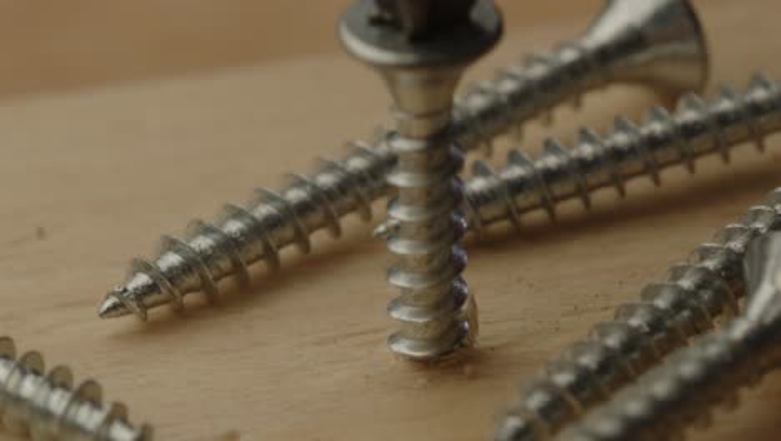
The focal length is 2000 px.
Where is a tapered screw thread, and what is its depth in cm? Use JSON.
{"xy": [341, 189], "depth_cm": 12.8}
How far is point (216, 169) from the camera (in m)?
0.136
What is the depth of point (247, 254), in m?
0.124
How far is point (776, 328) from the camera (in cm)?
10.7
